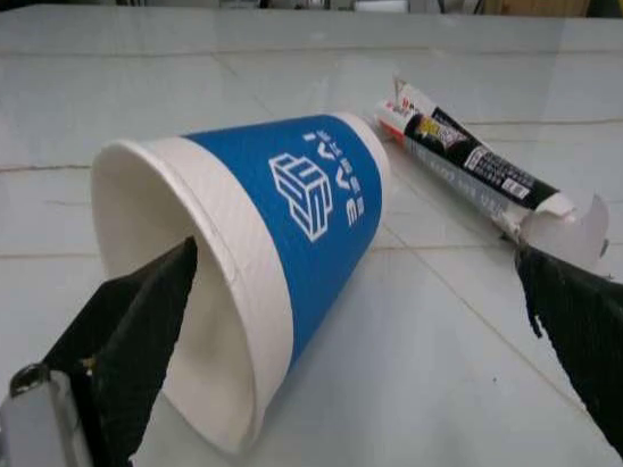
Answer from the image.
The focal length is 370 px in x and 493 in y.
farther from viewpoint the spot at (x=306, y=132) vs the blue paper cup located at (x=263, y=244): The spot at (x=306, y=132).
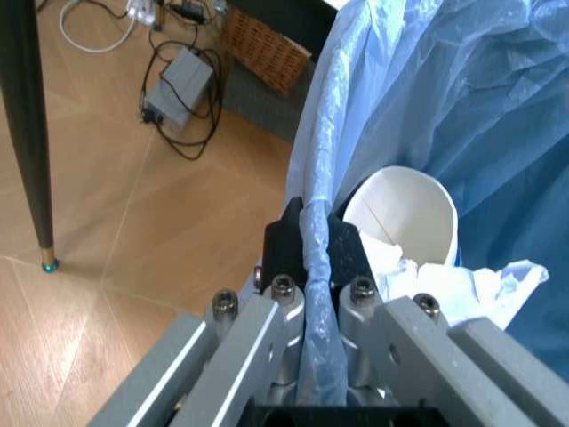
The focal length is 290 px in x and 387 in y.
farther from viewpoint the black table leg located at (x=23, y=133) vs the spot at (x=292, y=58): The spot at (x=292, y=58).
